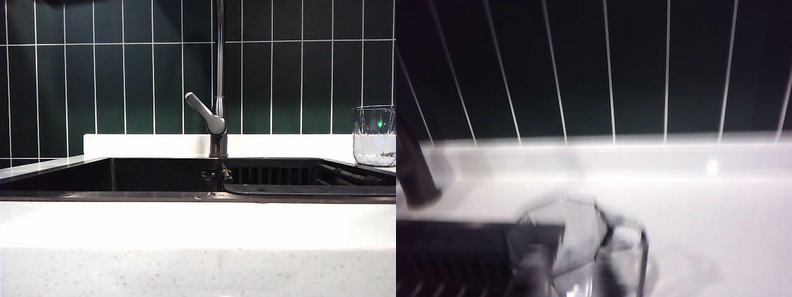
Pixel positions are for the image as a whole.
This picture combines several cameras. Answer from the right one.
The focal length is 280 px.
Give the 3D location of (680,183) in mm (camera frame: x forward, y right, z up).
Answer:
(423, 125, -54)

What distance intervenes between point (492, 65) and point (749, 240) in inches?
15.71

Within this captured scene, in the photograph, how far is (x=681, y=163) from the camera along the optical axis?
0.426 m

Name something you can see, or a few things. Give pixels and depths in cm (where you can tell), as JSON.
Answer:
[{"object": "mug", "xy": [628, 247]}, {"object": "dark tile wall", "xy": [643, 68], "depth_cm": 37.7}]

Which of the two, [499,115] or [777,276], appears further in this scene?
[499,115]

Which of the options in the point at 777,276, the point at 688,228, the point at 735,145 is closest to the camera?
the point at 777,276

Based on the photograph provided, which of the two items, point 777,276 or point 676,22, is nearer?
point 777,276

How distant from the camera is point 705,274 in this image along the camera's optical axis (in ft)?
0.932

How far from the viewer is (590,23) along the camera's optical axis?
361 millimetres

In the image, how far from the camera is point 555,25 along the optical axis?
0.367 metres

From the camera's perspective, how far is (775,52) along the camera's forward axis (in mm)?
346

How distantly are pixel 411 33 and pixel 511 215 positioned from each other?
0.963 feet

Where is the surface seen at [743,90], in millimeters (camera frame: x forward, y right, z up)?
(373, 192, 75)

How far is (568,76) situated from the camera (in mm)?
396

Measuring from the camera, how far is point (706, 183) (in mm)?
417

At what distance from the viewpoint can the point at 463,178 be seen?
0.487 meters

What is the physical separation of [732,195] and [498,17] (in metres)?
0.395

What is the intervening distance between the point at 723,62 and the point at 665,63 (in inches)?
2.84
